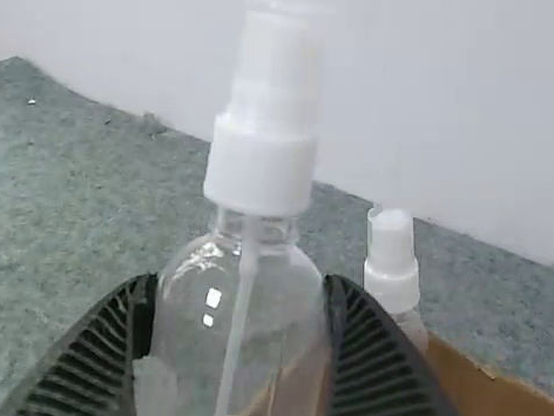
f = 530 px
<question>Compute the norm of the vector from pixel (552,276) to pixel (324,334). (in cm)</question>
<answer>46.6 centimetres</answer>
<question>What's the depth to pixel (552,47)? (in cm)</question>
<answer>43.8 centimetres</answer>
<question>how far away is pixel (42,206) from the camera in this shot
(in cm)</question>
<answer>51.4 centimetres</answer>
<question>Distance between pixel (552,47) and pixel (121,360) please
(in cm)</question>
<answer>45.3 centimetres</answer>
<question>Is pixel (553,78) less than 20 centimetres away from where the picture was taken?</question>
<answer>No</answer>
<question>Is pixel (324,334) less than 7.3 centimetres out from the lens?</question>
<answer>No</answer>
